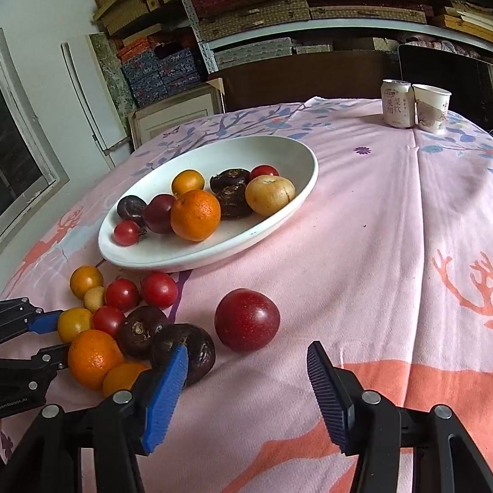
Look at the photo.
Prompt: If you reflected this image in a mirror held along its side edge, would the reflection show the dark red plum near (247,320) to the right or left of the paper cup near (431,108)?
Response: Right

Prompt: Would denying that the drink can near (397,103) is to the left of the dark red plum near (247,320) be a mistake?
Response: No

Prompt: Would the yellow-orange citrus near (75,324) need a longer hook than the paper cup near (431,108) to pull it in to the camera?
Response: No

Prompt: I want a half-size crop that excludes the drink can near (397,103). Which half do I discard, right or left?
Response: Right

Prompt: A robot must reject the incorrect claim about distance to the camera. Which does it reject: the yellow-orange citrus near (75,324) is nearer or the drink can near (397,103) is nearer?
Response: The drink can is nearer

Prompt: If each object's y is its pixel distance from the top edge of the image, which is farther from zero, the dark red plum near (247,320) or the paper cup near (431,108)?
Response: The dark red plum

